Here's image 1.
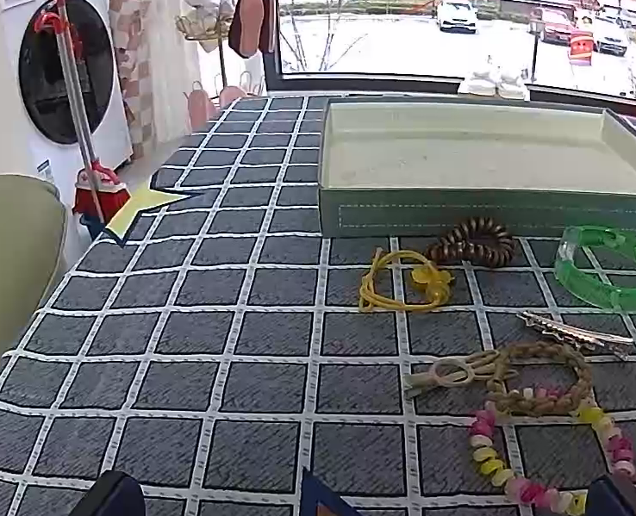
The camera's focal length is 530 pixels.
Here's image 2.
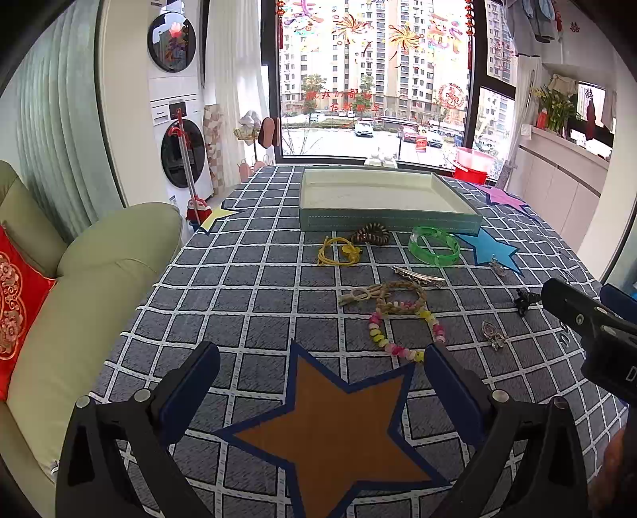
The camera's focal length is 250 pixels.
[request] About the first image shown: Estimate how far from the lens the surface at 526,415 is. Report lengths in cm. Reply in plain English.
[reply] The surface at 526,415 lies at roughly 21cm from the camera.
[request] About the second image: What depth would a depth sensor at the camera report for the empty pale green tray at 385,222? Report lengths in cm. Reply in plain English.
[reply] The camera's distance to the empty pale green tray at 385,222 comes out to 33cm.
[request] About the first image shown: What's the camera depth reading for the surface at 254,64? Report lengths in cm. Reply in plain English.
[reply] The surface at 254,64 is at a depth of 203cm.
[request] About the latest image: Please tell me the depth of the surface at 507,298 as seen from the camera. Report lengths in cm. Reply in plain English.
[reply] The range from the camera to the surface at 507,298 is 23cm.
